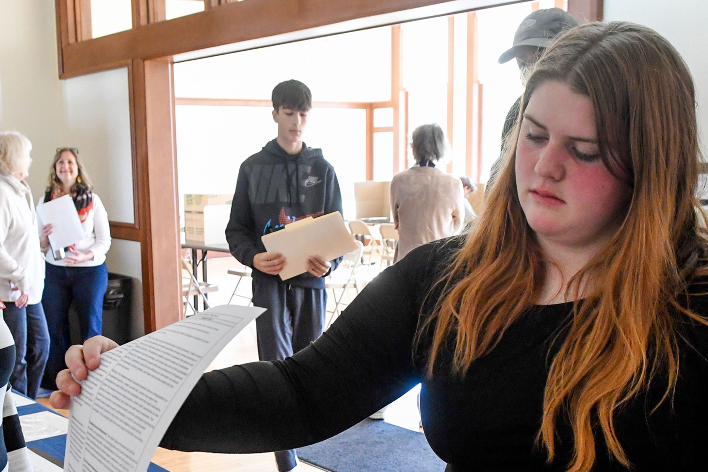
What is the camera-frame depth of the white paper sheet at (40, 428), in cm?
244.3
